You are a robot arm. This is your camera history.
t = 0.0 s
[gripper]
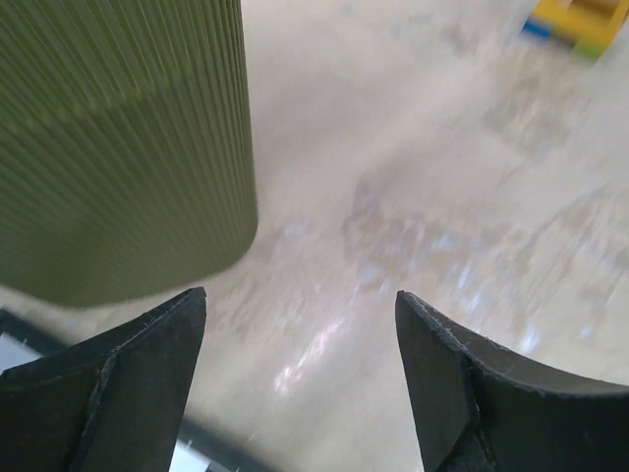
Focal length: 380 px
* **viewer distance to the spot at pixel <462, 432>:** 8cm.
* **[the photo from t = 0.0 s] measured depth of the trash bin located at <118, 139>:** 16cm.
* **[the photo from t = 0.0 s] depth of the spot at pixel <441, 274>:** 32cm.
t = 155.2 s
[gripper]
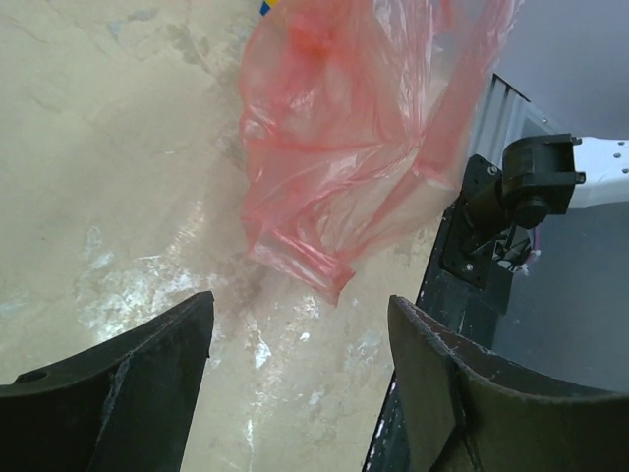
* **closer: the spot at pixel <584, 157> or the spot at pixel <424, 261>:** The spot at pixel <584, 157>.
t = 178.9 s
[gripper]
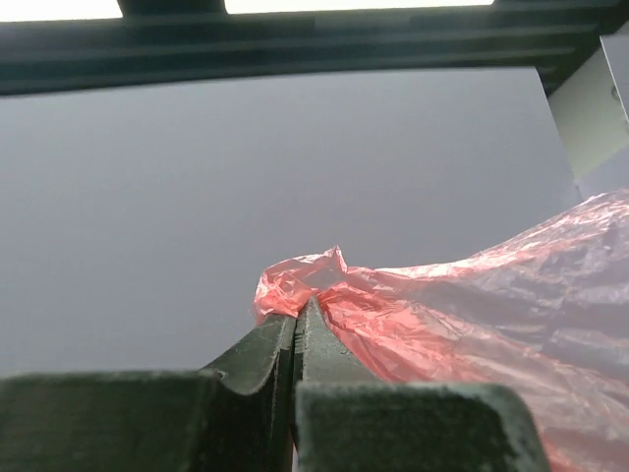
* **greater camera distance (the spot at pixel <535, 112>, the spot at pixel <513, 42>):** The spot at pixel <513, 42>.
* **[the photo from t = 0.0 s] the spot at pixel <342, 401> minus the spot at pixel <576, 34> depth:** -17cm.
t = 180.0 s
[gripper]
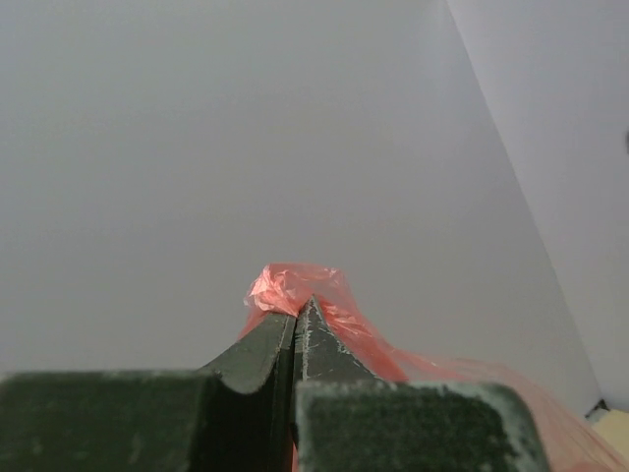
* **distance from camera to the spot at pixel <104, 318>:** 51cm.
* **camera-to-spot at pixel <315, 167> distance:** 62cm.
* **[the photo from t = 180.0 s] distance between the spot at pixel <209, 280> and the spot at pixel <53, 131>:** 28cm.
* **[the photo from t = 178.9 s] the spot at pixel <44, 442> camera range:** 3cm.
